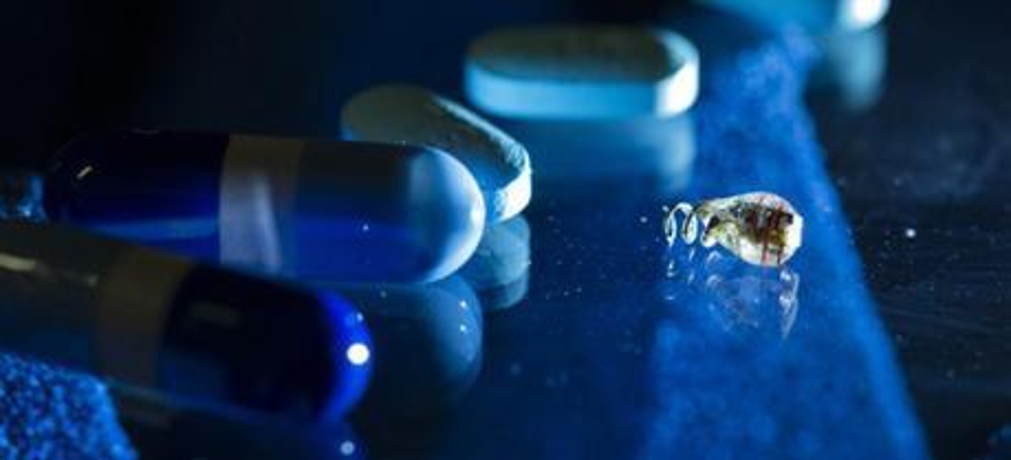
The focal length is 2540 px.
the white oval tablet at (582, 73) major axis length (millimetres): 14
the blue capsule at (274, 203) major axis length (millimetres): 23
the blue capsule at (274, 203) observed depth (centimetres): 13.1
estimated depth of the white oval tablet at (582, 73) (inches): 6.2
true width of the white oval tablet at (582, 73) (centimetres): 0.6
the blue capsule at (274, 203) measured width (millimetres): 7
